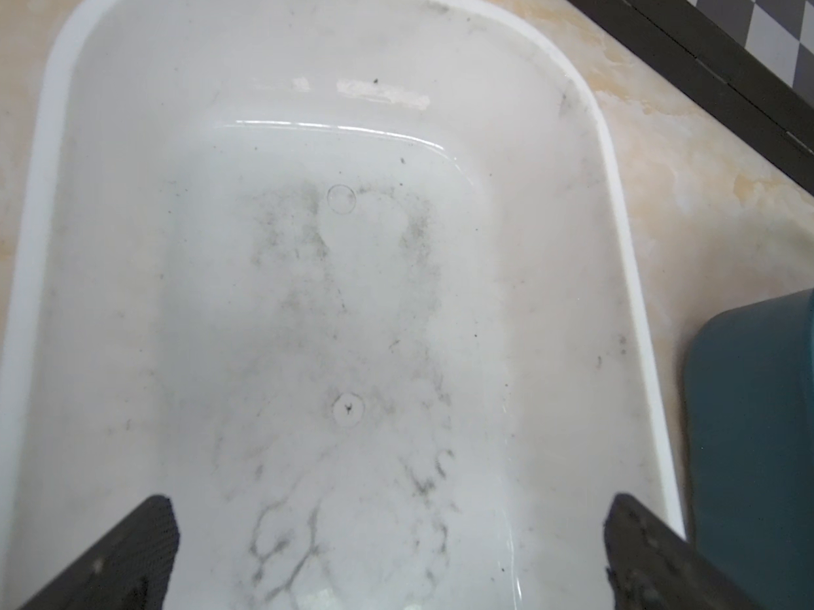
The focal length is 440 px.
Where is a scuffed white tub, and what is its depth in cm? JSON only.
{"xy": [326, 329], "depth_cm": 17.1}
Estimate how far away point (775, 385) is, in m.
0.17
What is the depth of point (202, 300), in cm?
16.0
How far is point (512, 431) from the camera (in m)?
0.18
